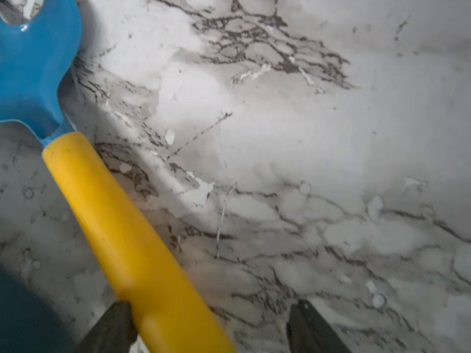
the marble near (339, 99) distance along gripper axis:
1.9 in.
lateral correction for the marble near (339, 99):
Right.
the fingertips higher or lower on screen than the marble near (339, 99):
Lower.
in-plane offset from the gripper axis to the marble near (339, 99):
2.0 in right, 2.4 in up.
